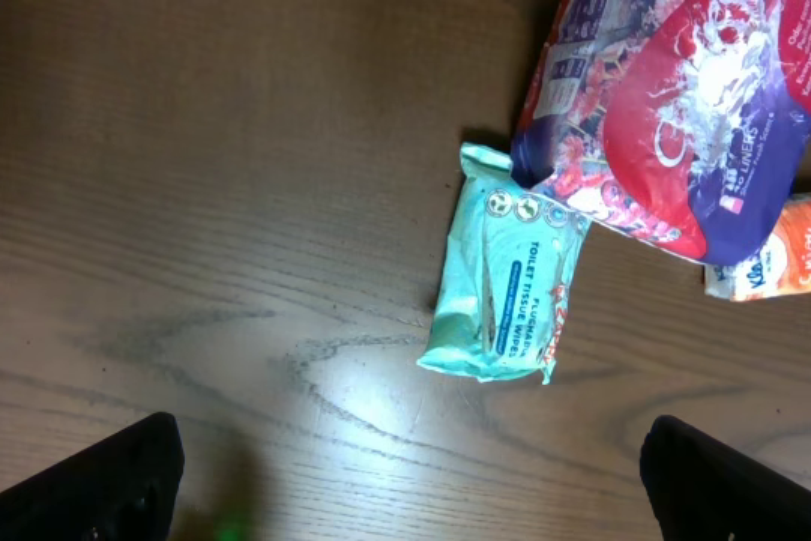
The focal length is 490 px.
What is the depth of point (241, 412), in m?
0.298
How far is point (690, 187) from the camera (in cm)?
20.7
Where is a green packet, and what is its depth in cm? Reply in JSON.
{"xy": [517, 235], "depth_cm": 24.7}
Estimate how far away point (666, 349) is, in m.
0.303
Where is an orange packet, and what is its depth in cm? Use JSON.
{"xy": [804, 262], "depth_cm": 26.0}
